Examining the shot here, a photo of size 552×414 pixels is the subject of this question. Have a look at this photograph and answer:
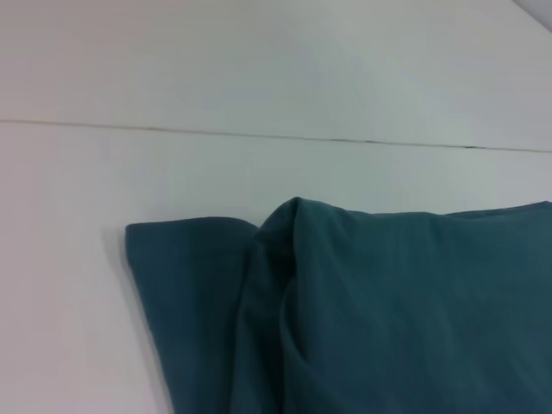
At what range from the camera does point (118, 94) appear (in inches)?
13.28

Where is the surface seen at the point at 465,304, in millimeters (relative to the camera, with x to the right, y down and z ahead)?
(106, 51, 288)

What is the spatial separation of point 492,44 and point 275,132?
0.492m

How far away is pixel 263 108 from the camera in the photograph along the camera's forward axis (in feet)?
1.278

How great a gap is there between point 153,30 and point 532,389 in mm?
351

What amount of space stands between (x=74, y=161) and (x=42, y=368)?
0.120 m

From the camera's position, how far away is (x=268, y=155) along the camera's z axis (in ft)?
1.145

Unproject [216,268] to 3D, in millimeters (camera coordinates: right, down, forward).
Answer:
(-26, 28, 250)

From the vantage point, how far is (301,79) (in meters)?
0.443

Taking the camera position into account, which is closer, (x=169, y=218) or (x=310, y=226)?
(x=310, y=226)

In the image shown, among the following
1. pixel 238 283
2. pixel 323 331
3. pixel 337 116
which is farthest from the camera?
pixel 337 116

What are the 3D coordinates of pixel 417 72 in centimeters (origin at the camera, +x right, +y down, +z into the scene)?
(15.2, -14.4, 55.0)

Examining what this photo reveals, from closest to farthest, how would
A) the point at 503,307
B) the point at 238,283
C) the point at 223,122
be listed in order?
the point at 238,283
the point at 503,307
the point at 223,122

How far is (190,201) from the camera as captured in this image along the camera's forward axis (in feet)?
0.956

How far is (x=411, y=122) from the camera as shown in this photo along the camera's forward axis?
462 millimetres

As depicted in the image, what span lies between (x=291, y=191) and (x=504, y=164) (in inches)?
9.48

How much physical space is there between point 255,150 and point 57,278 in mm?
160

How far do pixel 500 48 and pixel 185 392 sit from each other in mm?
683

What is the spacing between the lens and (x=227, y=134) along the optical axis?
0.349m

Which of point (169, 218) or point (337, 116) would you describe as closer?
point (169, 218)

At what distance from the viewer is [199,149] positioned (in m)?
0.327

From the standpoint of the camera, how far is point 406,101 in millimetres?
489

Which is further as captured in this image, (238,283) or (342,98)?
(342,98)
